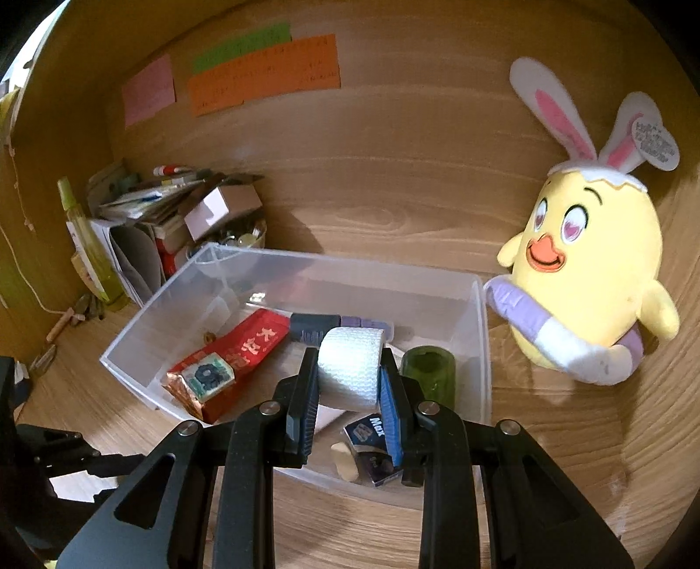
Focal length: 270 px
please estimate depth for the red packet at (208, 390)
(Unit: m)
Close to 0.170m.
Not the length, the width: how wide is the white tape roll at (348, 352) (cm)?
Just about 2.4cm.
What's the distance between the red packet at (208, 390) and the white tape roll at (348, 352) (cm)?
Roughly 12.8cm in a straight line.
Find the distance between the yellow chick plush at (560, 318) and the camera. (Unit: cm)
13.8cm.
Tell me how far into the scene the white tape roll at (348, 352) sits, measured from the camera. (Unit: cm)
Approximately 10.7cm.
